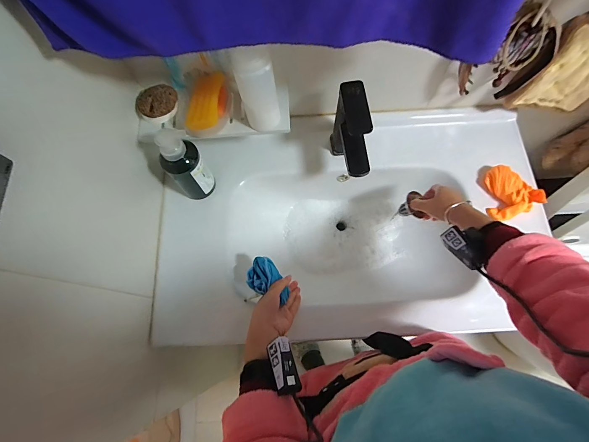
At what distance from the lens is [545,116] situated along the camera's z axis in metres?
0.83

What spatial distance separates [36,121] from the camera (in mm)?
489

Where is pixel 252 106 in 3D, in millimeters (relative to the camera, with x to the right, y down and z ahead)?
(-70, -190, 520)

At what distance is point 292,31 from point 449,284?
0.59 m

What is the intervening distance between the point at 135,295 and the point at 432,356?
0.48 m

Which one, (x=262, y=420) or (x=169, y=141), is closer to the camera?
(x=262, y=420)

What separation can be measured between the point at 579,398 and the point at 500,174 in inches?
20.57

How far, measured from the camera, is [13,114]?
46.2 centimetres

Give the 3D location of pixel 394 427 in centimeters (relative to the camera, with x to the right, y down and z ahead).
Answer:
(8.0, 16.5, 25.0)

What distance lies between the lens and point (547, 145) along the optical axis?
2.786ft

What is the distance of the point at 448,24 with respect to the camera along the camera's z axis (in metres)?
0.33

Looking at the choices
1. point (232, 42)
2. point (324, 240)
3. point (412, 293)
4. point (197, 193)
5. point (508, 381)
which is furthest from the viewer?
point (324, 240)

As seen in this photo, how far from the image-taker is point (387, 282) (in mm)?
717

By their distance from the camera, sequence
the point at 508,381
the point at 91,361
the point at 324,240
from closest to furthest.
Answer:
the point at 508,381, the point at 91,361, the point at 324,240

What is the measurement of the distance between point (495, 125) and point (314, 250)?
49.2 centimetres

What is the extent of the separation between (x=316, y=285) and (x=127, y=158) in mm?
483

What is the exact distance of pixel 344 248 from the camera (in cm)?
76.3

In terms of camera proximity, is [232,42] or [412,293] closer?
[232,42]

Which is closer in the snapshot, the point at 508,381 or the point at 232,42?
the point at 508,381

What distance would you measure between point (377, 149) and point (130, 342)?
2.148ft

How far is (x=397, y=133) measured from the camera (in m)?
0.75

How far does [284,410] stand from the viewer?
1.278 feet

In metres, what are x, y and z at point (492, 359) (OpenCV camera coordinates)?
(0.199, 0.140, 0.314)
